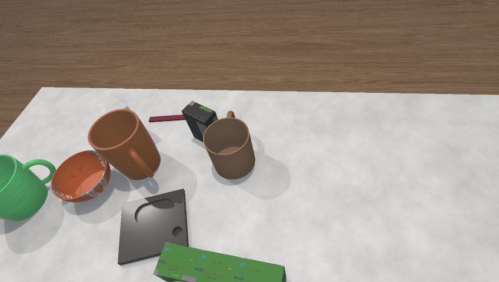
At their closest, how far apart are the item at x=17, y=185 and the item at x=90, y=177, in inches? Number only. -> 0.5
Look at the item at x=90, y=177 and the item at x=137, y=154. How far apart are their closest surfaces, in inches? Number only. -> 0.2
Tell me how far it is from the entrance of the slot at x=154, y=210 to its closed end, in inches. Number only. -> 0.2
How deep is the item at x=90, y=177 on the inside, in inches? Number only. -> 1.6
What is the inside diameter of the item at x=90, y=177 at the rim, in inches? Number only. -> 3.8
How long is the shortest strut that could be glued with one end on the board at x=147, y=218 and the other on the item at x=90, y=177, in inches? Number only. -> 1.7
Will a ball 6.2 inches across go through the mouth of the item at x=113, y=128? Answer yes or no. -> no
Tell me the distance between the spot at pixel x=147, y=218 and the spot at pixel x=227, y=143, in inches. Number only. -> 7.5
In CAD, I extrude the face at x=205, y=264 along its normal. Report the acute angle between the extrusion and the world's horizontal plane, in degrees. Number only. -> 90
